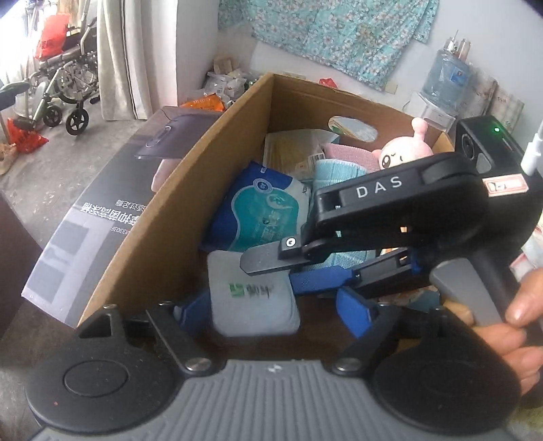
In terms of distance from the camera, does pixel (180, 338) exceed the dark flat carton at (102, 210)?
no
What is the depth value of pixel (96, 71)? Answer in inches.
43.6 inches
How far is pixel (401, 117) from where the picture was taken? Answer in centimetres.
31.5 centimetres
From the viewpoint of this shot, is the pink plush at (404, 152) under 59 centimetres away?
yes
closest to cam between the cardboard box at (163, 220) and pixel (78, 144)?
the cardboard box at (163, 220)
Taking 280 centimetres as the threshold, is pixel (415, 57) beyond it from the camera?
no
